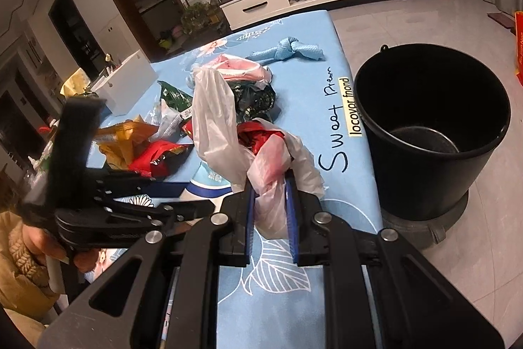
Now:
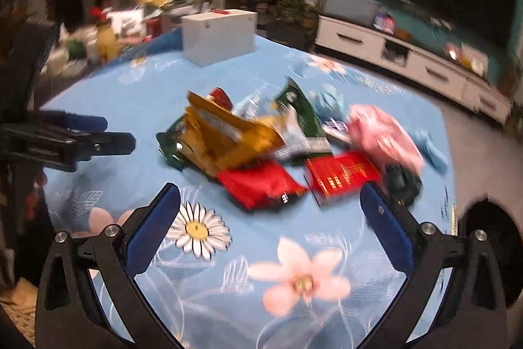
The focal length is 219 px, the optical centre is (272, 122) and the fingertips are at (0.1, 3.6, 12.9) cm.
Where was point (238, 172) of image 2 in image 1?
[136, 160]
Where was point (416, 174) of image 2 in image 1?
[258, 79]
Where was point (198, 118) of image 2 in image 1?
[104, 144]
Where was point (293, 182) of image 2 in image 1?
[172, 145]
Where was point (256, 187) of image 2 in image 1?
[145, 162]
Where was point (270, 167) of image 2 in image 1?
[154, 145]
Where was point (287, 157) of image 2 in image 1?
[171, 133]
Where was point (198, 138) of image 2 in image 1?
[112, 156]
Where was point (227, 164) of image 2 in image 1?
[130, 160]
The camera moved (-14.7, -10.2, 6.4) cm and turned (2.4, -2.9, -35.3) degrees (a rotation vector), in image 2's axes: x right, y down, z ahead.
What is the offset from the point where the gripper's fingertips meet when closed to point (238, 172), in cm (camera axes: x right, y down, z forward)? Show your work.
In image 1: (136, 160)
Lens distortion: too large to triangulate
Depth by eye ≈ 21.2 cm
Right of the camera ≈ -3.4 cm
Down from the camera ≈ 5.1 cm
Offset = (right, down, depth) - fingertips = (-3.4, 5.1, 21.2) - (0.1, 3.6, 12.9) = (-3.5, 1.5, 8.3) cm
Between the fingers? no
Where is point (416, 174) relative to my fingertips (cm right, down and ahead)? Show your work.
In image 1: (258, 79)
Lens distortion: too large to triangulate
Depth by eye ≈ 21.5 cm
Right of the camera ≈ 17.3 cm
Down from the camera ≈ 6.3 cm
Offset = (right, down, depth) - fingertips = (17.3, 6.3, 21.5) - (0.1, 3.6, 12.9) = (17.2, 2.7, 8.6) cm
Between the fingers? no
